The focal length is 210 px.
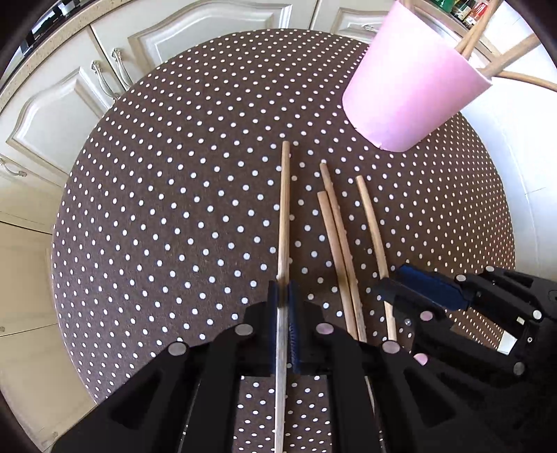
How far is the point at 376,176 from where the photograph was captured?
0.148 m

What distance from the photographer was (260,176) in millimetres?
135

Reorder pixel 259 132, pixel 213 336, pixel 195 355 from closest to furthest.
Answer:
pixel 195 355, pixel 213 336, pixel 259 132

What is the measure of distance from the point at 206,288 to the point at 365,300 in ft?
0.342

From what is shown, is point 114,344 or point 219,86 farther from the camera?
point 219,86

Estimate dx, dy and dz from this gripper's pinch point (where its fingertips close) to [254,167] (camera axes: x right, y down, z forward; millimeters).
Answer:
(-17, -77, 5)

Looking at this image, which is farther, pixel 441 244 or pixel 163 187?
pixel 441 244

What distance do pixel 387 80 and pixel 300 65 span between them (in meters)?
0.097

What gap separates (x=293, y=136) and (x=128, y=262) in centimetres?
14.4

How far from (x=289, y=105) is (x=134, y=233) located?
147 millimetres

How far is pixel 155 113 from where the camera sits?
131 millimetres

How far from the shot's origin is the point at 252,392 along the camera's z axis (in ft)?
0.373

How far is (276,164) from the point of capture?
13.8 centimetres

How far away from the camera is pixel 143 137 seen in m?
0.127

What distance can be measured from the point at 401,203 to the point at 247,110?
0.455 feet

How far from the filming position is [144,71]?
0.847ft

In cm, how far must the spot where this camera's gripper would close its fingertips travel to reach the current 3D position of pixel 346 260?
4.6

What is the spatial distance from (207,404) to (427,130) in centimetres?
19.1

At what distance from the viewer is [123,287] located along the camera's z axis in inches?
4.40

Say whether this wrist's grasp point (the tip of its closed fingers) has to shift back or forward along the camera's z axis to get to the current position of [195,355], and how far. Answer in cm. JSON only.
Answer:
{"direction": "back", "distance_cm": 6.6}

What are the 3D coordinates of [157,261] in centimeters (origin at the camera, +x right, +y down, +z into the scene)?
(-7.8, 1.8, 11.9)

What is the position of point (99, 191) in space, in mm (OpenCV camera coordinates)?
(-137, -32, 117)

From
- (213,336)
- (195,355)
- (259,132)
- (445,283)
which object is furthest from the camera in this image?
(259,132)

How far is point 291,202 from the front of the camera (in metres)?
0.136

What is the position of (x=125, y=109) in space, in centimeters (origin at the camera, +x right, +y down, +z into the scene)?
(-13.6, -10.8, 12.7)

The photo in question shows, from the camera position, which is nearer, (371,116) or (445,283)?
(445,283)

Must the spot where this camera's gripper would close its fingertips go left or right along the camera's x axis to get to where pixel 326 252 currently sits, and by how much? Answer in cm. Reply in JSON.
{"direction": "right", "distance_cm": 2.9}
